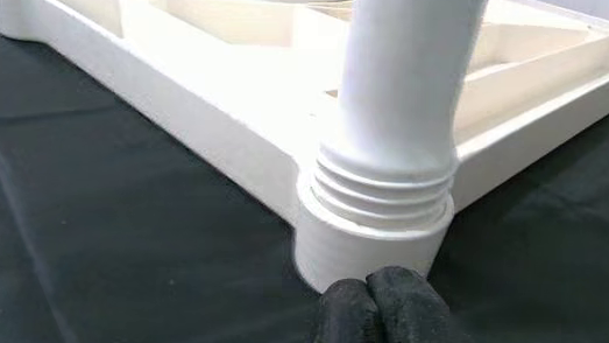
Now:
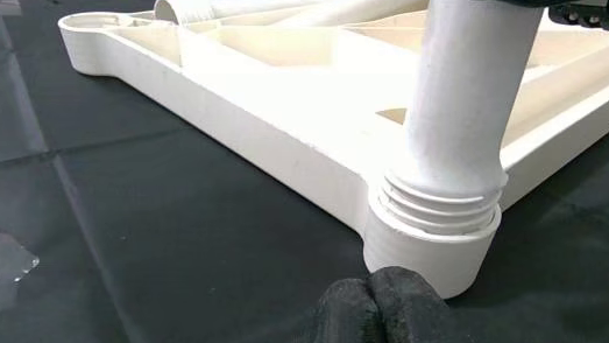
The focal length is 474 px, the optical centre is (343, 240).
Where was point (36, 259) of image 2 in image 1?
out of view
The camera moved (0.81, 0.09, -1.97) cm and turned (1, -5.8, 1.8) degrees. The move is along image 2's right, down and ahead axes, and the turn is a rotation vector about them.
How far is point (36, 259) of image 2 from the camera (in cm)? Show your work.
Match in image 1: out of view, so can't triangulate
Depth ≈ 22.3 cm
